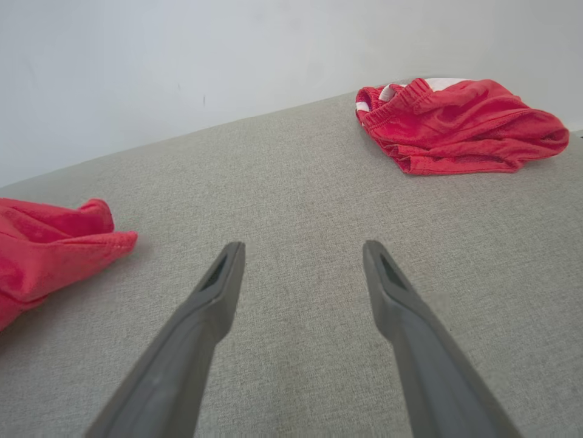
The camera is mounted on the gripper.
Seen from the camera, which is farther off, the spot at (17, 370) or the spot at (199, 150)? spot at (199, 150)
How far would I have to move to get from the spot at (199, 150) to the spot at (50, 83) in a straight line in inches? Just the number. 14.9
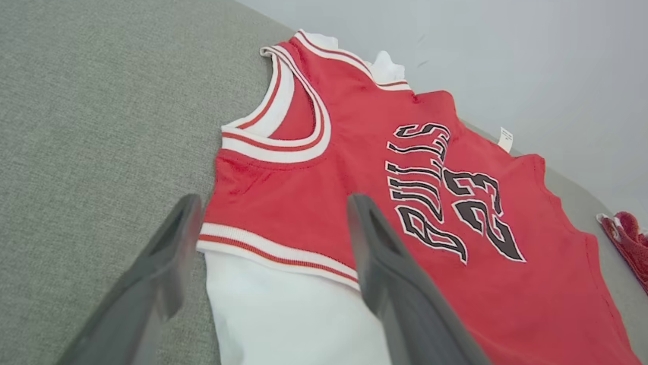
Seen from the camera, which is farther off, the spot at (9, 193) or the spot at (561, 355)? spot at (561, 355)
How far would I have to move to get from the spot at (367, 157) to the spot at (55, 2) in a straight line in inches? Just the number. 10.0
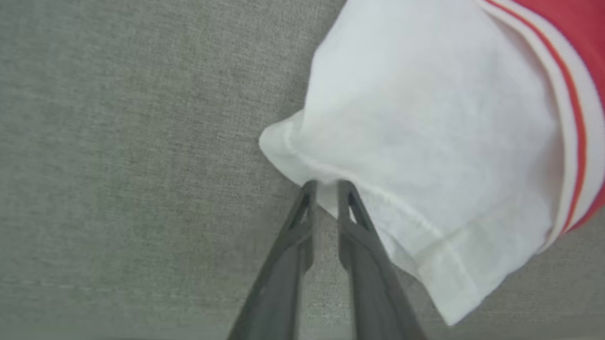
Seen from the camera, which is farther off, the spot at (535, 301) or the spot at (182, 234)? spot at (535, 301)
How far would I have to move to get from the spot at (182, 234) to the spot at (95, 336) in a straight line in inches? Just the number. 2.0
